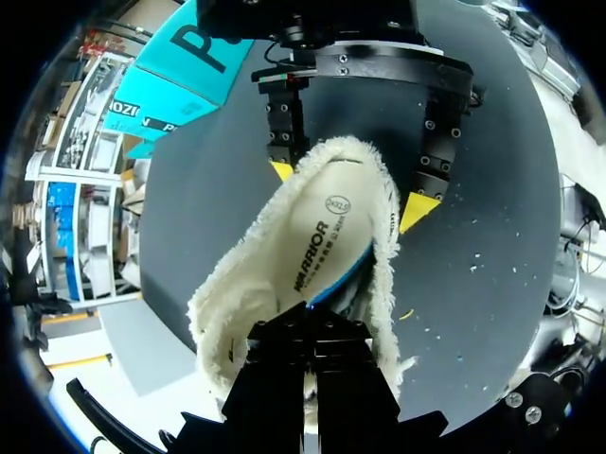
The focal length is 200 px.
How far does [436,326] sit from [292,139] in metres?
0.174

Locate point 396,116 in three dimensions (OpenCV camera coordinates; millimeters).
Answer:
(73, -96, 135)

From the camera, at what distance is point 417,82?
0.196 ft

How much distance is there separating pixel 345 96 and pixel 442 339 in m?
0.229

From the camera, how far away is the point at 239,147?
0.671ft

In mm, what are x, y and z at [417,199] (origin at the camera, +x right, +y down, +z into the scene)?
(60, -18, 97)

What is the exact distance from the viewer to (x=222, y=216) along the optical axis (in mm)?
213

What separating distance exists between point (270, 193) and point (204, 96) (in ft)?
0.563

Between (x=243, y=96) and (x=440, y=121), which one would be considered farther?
(x=243, y=96)

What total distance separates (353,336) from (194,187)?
0.263 meters

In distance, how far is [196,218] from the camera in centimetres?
23.5

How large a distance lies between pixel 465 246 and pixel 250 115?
0.824ft

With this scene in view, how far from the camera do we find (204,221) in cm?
22.7

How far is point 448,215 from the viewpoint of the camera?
12.1 centimetres

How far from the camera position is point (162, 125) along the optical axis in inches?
9.99

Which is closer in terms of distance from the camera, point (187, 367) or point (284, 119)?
point (284, 119)

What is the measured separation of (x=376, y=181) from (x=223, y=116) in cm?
23.1

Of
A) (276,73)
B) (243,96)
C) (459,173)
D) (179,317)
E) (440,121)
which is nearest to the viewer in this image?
(440,121)

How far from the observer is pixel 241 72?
8.44 inches

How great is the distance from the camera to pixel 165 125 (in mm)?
255

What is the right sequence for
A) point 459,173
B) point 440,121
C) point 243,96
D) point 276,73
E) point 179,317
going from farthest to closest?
point 179,317
point 243,96
point 459,173
point 276,73
point 440,121

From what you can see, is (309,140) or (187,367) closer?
(309,140)

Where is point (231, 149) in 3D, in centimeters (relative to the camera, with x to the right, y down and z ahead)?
(-9.1, -9.7, 21.0)
